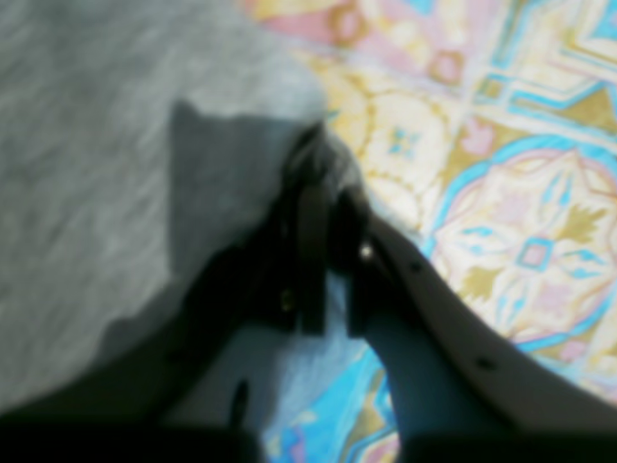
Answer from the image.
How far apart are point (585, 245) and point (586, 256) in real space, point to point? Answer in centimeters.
I get 0.4 centimeters.
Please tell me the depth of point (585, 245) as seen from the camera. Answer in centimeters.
I'd say 12.6 centimeters.
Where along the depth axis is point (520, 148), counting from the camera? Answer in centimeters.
Looks like 11.7 centimeters.
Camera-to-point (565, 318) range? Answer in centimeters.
Somewhere near 13.5 centimeters.
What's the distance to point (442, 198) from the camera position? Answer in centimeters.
Its depth is about 12.1 centimeters.
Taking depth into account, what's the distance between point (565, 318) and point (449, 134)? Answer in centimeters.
About 8.9 centimeters, straight-line.
